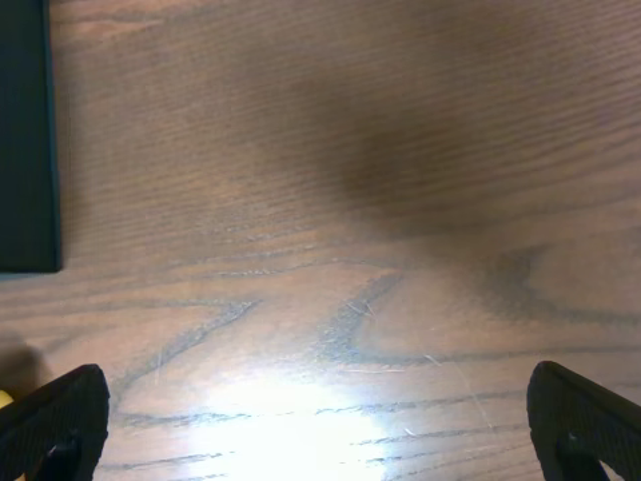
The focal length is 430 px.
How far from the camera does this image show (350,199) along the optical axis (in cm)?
24.5

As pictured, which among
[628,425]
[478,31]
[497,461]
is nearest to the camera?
[628,425]

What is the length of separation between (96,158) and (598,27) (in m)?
0.300

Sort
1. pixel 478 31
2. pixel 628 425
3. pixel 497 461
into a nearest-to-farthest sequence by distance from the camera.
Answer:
1. pixel 628 425
2. pixel 497 461
3. pixel 478 31

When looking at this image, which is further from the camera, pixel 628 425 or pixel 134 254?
pixel 134 254

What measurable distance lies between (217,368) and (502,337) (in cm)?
15.7

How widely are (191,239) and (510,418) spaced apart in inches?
7.86

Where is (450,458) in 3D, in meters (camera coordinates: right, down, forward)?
(0.069, 0.115, 0.229)

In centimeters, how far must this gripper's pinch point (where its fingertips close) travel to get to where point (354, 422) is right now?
15.5

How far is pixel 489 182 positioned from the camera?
23.9 centimetres

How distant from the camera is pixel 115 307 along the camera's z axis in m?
0.252

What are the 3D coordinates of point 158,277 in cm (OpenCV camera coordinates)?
(-9.5, 2.1, 25.1)

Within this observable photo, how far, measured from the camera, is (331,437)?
0.235 metres

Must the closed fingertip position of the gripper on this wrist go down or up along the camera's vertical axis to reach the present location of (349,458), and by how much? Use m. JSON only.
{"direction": "down", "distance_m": 0.083}

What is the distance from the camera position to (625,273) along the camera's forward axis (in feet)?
0.750

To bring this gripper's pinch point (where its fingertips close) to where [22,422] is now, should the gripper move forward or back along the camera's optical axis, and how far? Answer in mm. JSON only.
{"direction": "back", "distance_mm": 25}

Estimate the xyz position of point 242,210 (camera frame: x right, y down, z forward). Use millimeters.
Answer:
(-45, -17, 250)

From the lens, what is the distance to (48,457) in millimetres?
82

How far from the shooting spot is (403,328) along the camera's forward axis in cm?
23.7

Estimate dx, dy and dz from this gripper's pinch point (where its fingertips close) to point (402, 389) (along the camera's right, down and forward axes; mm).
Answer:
(46, 46, 139)

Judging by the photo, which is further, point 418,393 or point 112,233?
point 112,233

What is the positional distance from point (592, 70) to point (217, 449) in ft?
0.970

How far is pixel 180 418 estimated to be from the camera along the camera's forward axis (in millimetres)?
243

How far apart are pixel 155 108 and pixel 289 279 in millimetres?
132

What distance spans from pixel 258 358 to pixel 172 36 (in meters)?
0.201

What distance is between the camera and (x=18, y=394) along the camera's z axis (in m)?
0.253

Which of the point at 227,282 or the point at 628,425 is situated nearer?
the point at 628,425
